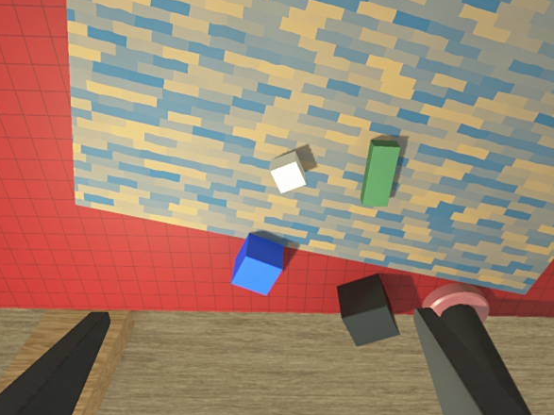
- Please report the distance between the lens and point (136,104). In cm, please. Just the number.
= 40.7
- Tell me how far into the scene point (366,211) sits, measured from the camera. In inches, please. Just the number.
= 18.6
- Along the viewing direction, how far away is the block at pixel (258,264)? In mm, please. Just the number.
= 459
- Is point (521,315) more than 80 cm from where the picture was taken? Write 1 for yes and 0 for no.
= 0
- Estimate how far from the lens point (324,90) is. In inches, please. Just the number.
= 15.5
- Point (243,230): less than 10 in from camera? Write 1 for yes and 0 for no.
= 0
